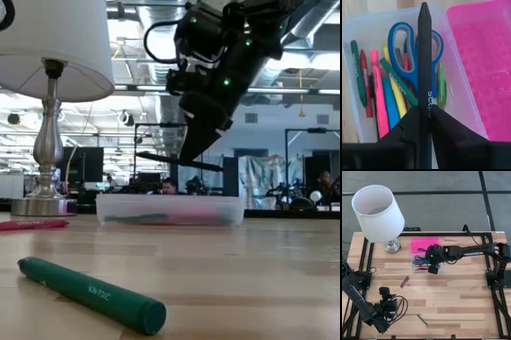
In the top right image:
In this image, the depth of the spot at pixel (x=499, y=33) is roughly twenty-six centimetres.
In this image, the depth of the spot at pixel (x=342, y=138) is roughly seventeen centimetres.
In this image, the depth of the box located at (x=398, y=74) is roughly eighteen centimetres.
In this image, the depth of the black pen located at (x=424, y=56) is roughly eleven centimetres.
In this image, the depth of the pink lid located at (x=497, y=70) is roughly twenty-four centimetres.
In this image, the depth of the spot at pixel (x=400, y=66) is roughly eighteen centimetres.
